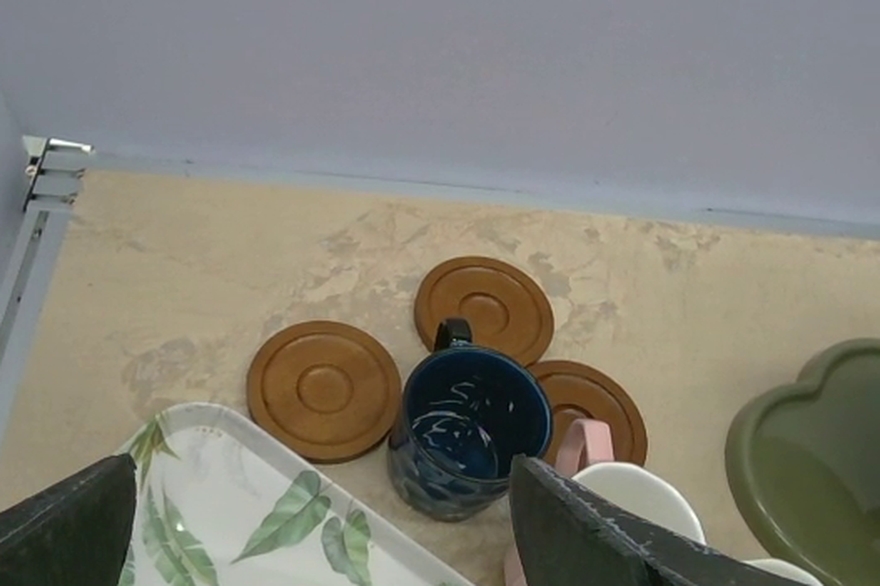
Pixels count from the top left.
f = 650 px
**Question:** Pretend the robot grabs the leaf-patterned tray at (x=257, y=566) and brings it to the navy cup at (x=473, y=411). Does the gripper carry it left or right in the frame?
(1) right
(2) left
**Answer:** 1

**Question:** In this photo, which way must the leaf-patterned tray at (x=257, y=566) travel vertically to reach the navy cup at (x=473, y=411): up or down?
(1) down
(2) up
**Answer:** 2

